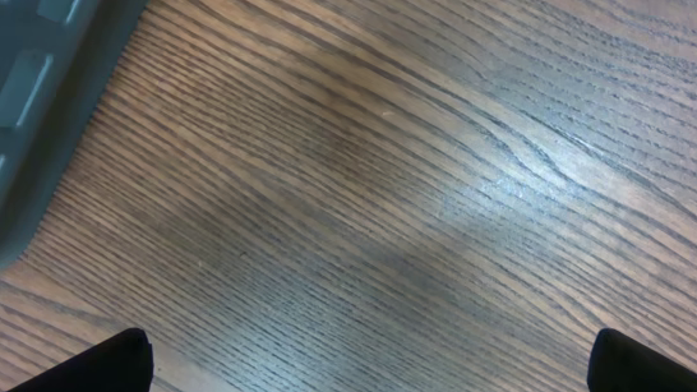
1. I'd like to know which is nearer the camera: pixel x=176, y=248 or pixel x=526, y=50.
Pixel x=526, y=50.
2. Determine the distance from pixel x=176, y=248 to pixel x=218, y=106.
6 centimetres.
3. What's the camera depth reading for pixel x=333, y=153?
17 centimetres.
4. Along the viewing direction, how far away is pixel x=254, y=266?
18 centimetres.
5. What's the camera's distance to pixel x=567, y=355?
16 centimetres.
6. distance from pixel x=333, y=153 to pixel x=567, y=355?
13 centimetres.
7. Does pixel x=641, y=46 lie beyond 9 centimetres of the camera?
Yep.
